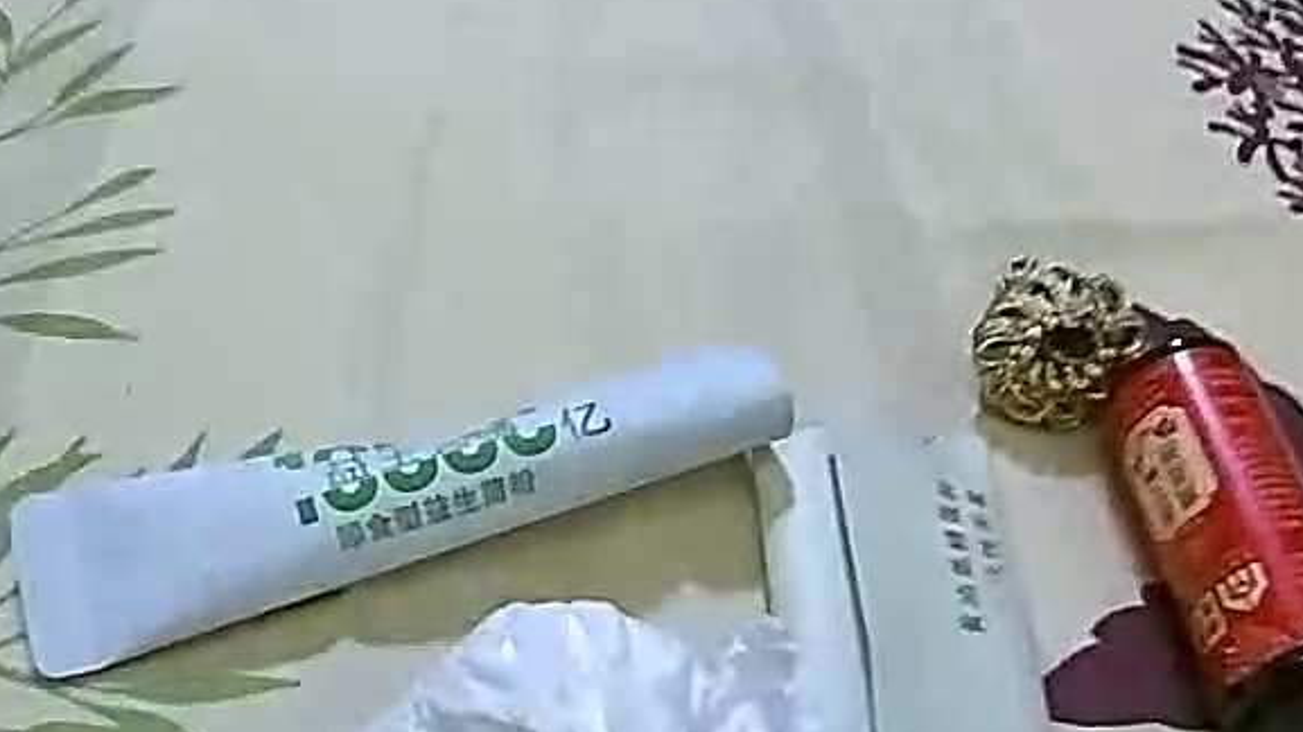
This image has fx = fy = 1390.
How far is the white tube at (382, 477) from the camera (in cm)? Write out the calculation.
Real size ≈ 9.3 cm
Endpoints: (22, 598), (754, 353)
Size in the image = √((754 − 22)² + (598 − 353)²) = 772 px
Depth = focal length × real size / size in the image = 1390 × 9.3 / 772 = 16.7 cm
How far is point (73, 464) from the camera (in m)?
0.172
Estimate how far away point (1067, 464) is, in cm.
18.5
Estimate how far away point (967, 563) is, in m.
0.161
